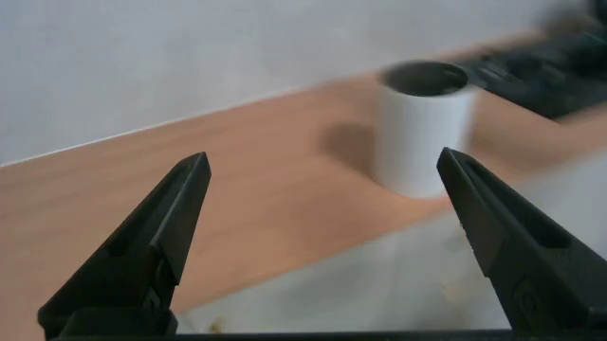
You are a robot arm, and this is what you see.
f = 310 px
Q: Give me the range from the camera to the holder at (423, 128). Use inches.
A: 18.6in.
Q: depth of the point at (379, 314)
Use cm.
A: 47.8cm.
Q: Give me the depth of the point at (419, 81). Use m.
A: 0.514m.
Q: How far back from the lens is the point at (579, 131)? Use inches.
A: 26.7in.
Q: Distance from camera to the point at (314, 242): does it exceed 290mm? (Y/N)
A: Y.
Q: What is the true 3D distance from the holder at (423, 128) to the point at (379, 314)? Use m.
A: 0.298m.
